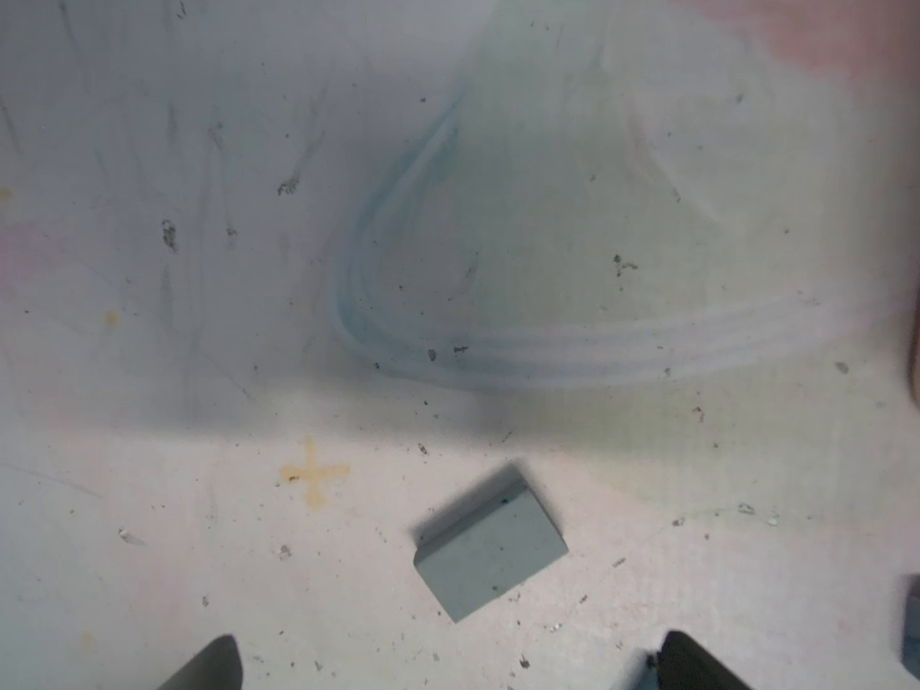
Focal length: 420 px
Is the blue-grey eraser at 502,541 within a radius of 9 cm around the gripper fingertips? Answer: Yes.
